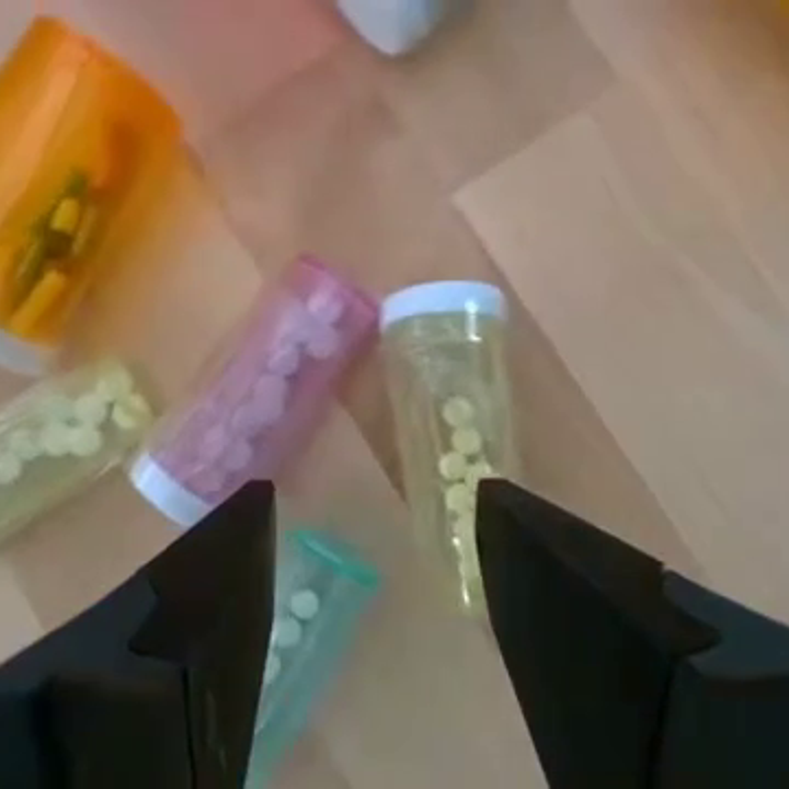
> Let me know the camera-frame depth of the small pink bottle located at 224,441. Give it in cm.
15.6 centimeters
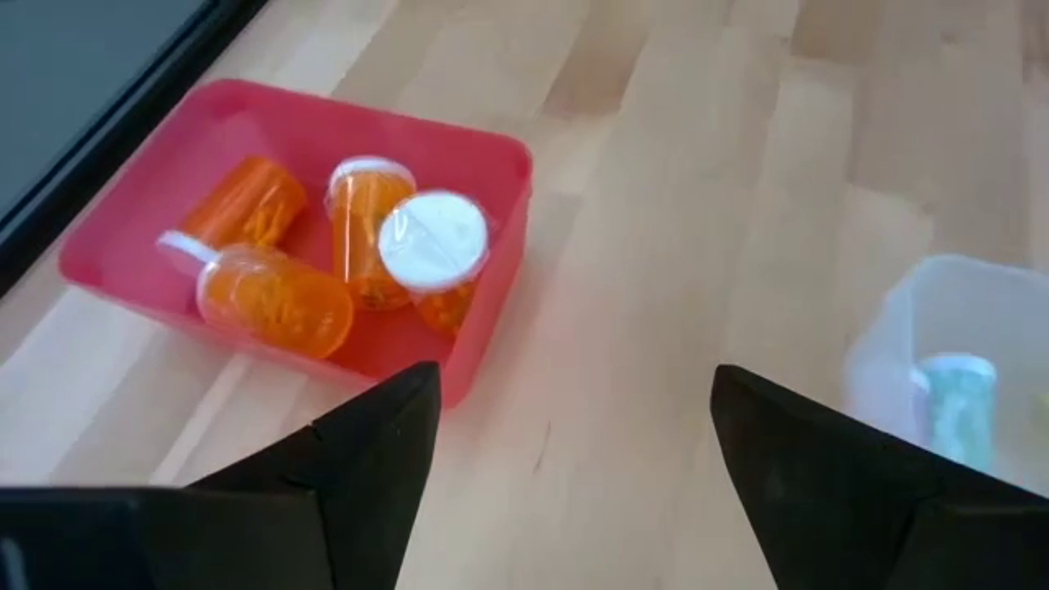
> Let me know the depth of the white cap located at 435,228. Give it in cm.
22.1 centimeters
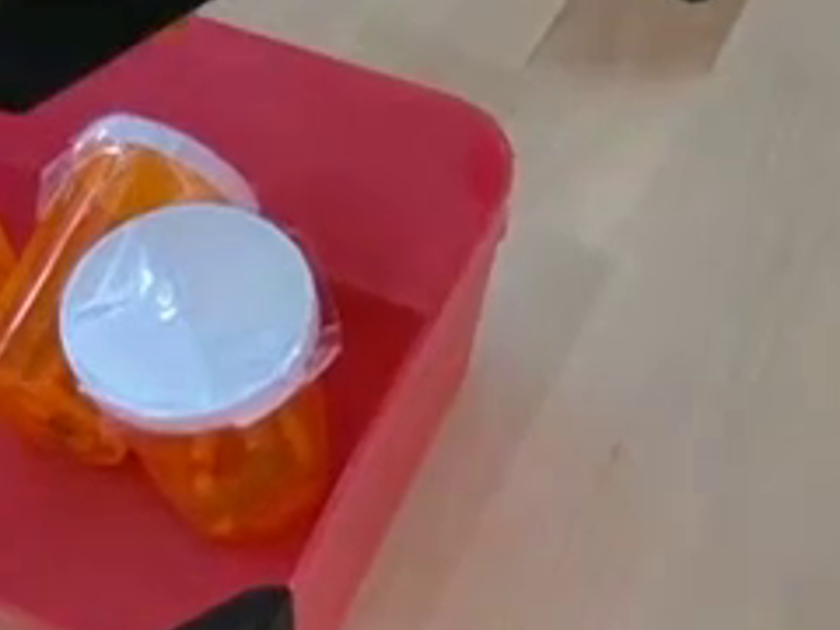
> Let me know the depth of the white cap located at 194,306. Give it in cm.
20.1 centimeters
